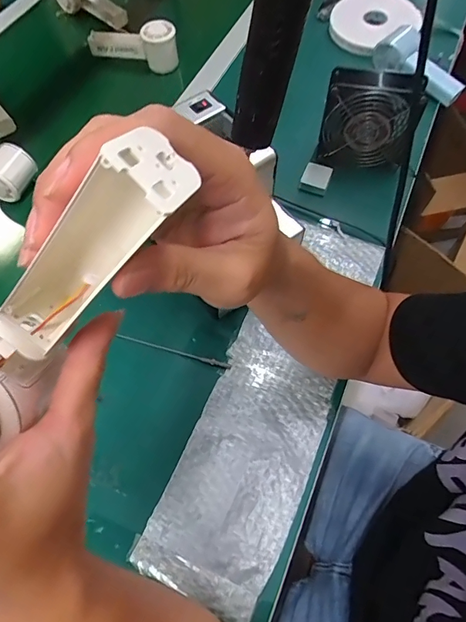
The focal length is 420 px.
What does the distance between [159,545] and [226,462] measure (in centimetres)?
9.5

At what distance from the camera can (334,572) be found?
498 mm

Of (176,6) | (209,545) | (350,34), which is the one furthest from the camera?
(176,6)

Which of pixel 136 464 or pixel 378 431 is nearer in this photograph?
pixel 136 464

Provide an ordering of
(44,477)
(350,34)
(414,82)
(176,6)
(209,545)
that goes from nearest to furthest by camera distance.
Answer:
(44,477)
(209,545)
(414,82)
(350,34)
(176,6)

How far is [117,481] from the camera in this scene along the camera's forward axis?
1.366ft

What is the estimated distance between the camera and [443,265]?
2.880 ft

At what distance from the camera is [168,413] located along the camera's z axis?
45.9 cm

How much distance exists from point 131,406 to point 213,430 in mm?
94

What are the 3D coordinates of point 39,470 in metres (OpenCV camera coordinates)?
(-0.076, 0.063, 0.164)

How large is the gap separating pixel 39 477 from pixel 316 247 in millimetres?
435

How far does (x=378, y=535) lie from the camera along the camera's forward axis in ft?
1.502

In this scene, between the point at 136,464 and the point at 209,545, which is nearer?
the point at 209,545

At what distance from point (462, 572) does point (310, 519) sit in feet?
0.995

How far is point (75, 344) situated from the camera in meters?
0.188

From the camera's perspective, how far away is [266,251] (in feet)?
0.658

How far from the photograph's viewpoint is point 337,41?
72.3 centimetres

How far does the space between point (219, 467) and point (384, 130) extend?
0.457 metres

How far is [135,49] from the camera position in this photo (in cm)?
69.7

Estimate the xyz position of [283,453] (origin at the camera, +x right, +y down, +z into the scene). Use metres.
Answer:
(0.051, 0.143, 0.417)

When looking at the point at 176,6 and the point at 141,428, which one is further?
the point at 176,6

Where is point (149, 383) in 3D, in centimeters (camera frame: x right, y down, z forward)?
(-9.2, 8.0, 45.8)

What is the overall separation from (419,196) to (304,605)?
1.058 metres
